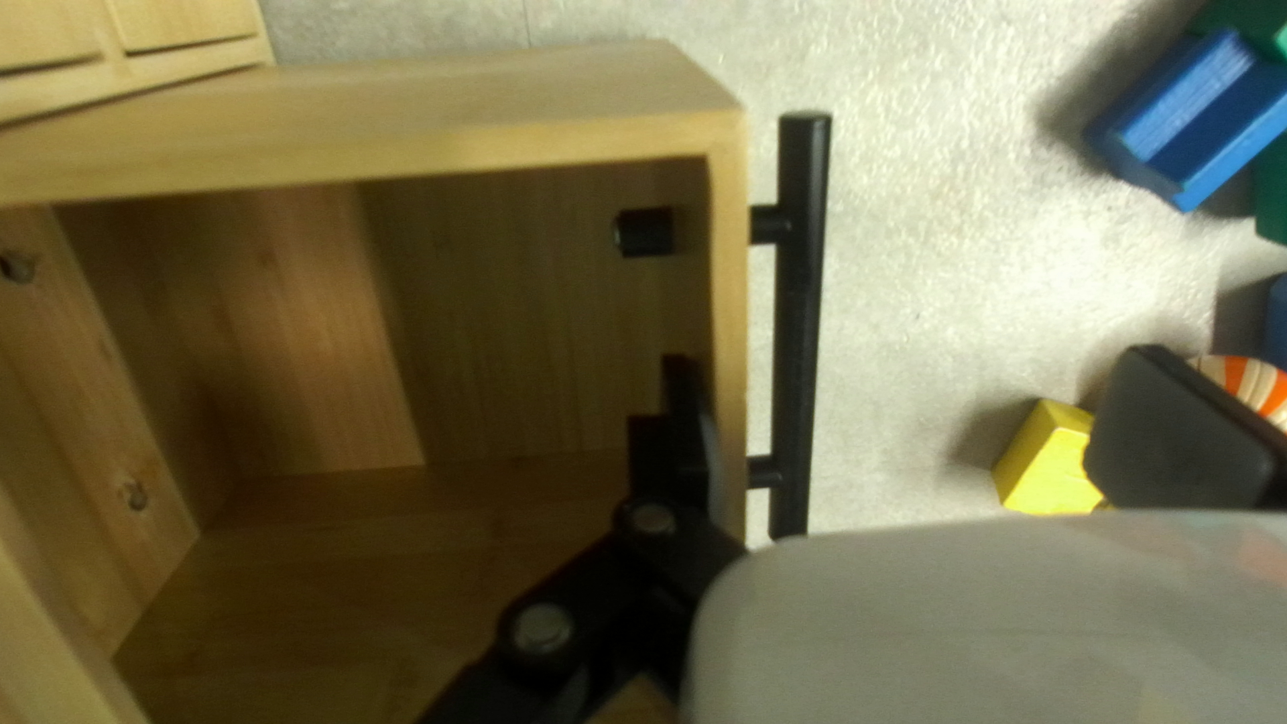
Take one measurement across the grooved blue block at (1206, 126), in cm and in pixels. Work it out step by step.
Actual size ≈ 4.1 cm
Edge pixels: (1152, 68), (1243, 165)
Size in the image = √((1243 − 1152)² + (165 − 68)²) = 133 px
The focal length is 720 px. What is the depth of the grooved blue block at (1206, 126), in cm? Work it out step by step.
Distance from the camera = focal length × actual size ÷ size in the image = 720 × 4.1 ÷ 133 = 22.2 cm
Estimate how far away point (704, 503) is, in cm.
11.2
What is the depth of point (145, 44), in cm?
16.9
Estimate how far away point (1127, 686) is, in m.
0.064
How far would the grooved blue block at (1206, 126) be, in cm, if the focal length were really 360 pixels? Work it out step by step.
Distance from the camera = focal length × actual size ÷ size in the image = 360 × 4.1 ÷ 133 = 11.1 cm
